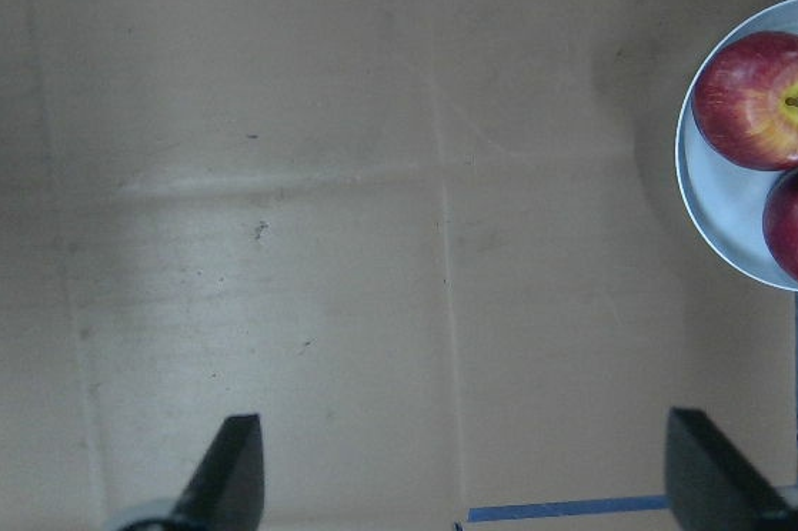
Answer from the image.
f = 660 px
From the hand's current position, the plate near (708, 190) is to the right.
Only counting the approach direction, the plate near (708, 190) is forward of the fingertip plane by 261 mm.
